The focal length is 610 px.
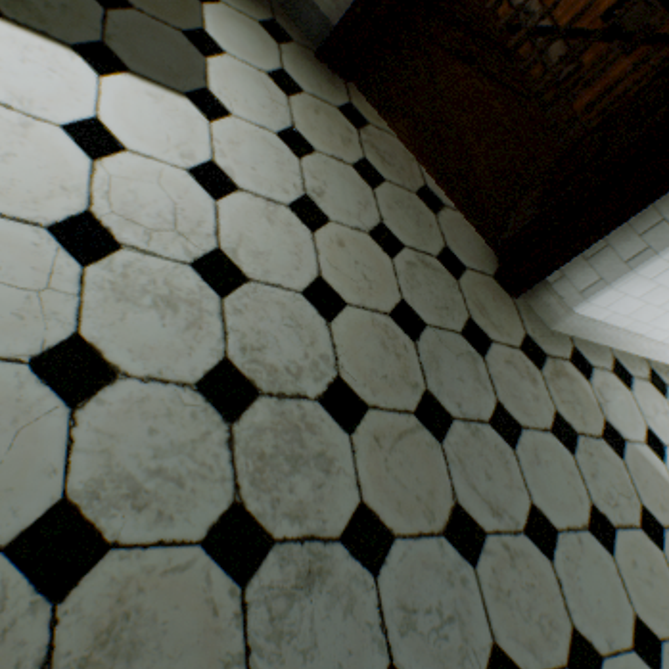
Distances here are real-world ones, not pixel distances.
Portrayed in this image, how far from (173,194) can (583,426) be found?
2.08m

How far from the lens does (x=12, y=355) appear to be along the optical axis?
58.2 inches

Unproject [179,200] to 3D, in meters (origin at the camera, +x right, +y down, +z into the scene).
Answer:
(-0.51, -0.45, 2.03)

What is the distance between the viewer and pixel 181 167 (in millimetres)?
2113

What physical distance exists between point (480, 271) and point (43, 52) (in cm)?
206

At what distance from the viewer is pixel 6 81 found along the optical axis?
1.85 metres

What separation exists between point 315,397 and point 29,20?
1.58 meters

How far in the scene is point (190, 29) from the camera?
2.57 meters

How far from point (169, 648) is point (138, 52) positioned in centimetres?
199

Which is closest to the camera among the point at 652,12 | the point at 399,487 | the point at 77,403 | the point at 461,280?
the point at 77,403

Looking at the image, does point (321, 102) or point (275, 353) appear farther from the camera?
point (321, 102)

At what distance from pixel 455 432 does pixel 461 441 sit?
0.04m

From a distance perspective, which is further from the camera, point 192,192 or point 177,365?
point 192,192

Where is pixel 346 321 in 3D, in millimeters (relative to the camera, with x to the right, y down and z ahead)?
(47, -58, 2225)

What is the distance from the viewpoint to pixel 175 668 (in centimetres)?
137

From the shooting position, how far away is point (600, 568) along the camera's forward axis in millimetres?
2387

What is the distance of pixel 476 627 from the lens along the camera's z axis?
189cm

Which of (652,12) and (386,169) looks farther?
(652,12)

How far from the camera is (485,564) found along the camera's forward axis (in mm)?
2041

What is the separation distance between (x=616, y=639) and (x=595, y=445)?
838 millimetres

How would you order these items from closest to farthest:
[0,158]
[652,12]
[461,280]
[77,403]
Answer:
[77,403], [0,158], [461,280], [652,12]

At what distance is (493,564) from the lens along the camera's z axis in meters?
2.06

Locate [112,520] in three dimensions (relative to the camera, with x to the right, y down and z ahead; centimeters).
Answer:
(-48, 40, 144)
